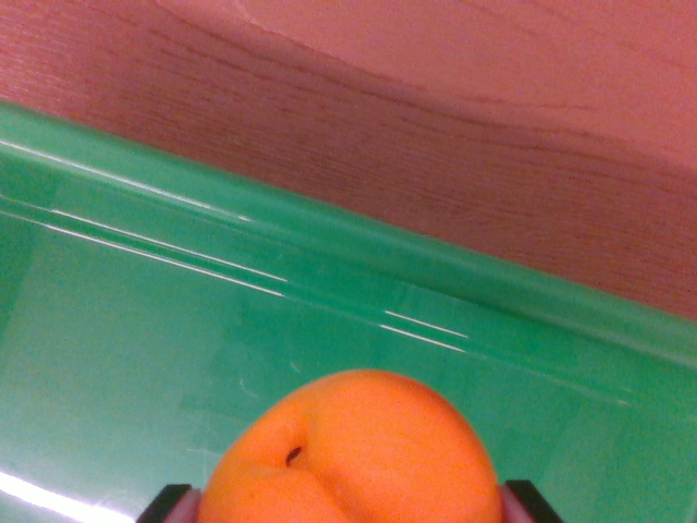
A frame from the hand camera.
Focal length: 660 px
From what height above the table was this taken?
It's 29.8 cm up.

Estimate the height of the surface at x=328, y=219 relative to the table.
It's 13.0 cm up.

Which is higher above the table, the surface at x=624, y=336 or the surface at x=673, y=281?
The surface at x=624, y=336 is higher.

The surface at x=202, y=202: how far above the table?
It's 13.2 cm up.

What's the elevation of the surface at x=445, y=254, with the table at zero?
It's 13.0 cm up.

